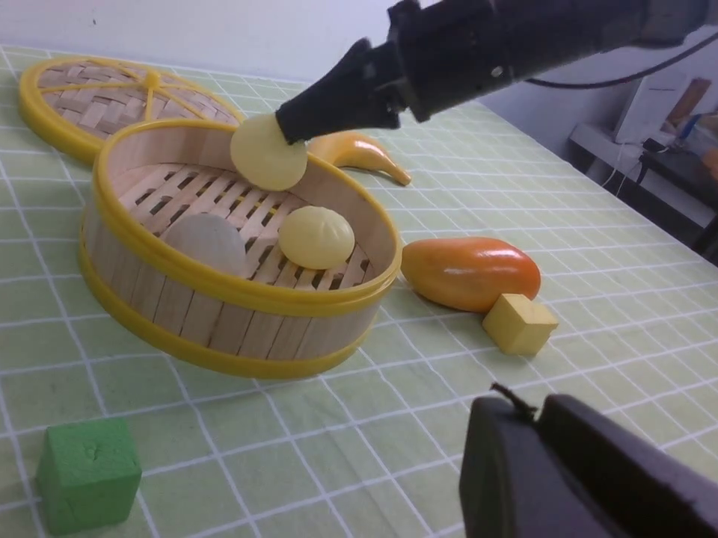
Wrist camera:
estimated width of the yellow bun at (318, 241) - 5.2 cm
farther of the yellow bun at (318, 241) and the basket at (275, 323) - the yellow bun
Euclidean the basket at (275, 323)–the yellow bun at (318, 241) - 9.3 cm
